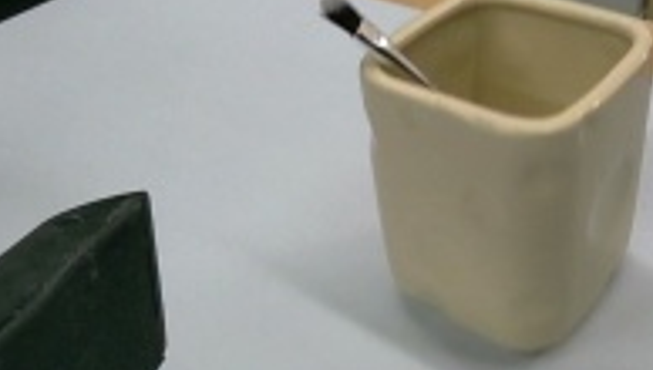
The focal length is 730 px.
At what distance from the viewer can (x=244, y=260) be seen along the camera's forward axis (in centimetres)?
33.7

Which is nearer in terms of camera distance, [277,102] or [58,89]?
[277,102]

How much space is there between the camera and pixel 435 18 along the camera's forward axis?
0.856 feet

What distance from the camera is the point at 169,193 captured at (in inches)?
15.13

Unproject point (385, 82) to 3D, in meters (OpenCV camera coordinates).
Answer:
(0.019, -0.032, 0.229)

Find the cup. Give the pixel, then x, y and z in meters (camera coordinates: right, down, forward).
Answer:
[516,166], at (0.055, -0.005, 0.207)

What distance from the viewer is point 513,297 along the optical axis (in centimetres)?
24.2

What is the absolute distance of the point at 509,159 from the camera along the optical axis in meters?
0.206

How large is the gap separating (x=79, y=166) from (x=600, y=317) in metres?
0.284

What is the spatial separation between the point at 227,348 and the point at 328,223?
78 millimetres

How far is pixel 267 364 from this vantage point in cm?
28.8

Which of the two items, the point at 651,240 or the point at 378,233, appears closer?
the point at 651,240

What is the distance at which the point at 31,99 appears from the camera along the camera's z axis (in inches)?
19.04

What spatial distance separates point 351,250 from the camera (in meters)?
0.330

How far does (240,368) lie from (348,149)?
0.141 meters

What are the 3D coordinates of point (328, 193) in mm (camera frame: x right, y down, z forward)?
(2, 4, 363)

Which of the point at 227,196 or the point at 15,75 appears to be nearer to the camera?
the point at 227,196

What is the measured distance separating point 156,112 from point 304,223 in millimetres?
148

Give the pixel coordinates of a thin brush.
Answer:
[361, 28]
